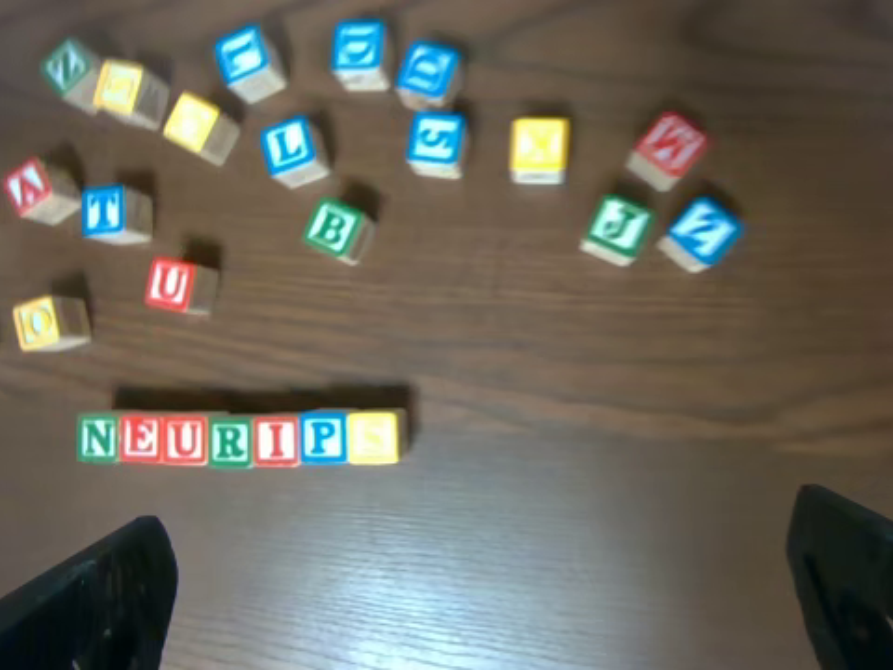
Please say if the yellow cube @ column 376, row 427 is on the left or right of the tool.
I'm going with left.
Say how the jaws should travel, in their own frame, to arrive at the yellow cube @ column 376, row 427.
It's 0.053 m left, 0.130 m down and 0.232 m forward.
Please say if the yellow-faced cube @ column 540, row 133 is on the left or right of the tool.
I'm going with right.
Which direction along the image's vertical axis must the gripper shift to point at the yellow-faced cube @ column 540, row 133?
Direction: up.
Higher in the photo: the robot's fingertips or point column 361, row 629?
The robot's fingertips are higher in the photo.
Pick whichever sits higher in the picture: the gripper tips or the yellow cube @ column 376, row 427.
In the picture, the yellow cube @ column 376, row 427 appears higher than the gripper tips.
